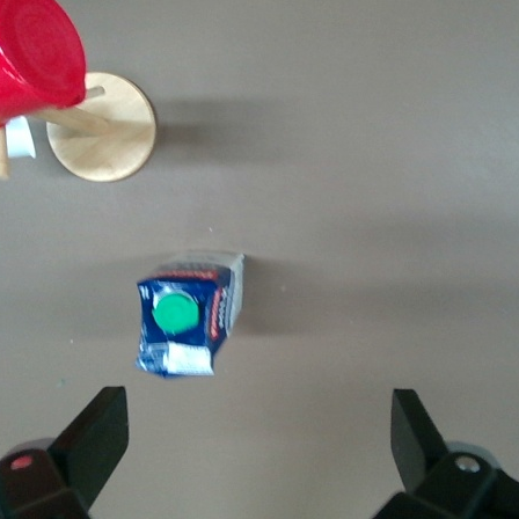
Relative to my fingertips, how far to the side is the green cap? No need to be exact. Around 79 millimetres left.
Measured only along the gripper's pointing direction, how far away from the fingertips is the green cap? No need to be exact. 195 millimetres along the approach axis.
